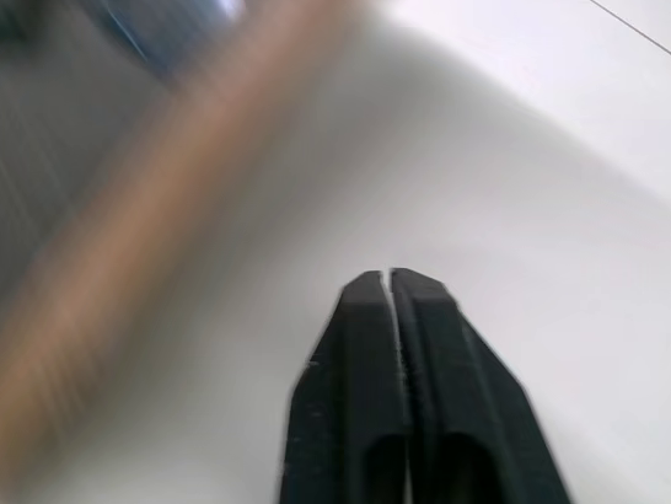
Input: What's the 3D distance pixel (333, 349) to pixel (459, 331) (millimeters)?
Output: roughly 19 millimeters
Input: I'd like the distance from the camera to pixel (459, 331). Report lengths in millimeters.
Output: Estimated at 71 millimeters.
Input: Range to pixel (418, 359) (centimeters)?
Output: 6.7 centimeters or so.
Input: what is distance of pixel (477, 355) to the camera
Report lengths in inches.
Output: It's 2.7 inches away.
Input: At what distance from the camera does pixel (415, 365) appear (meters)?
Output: 0.067 meters.
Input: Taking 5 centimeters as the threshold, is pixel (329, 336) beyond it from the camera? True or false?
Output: true
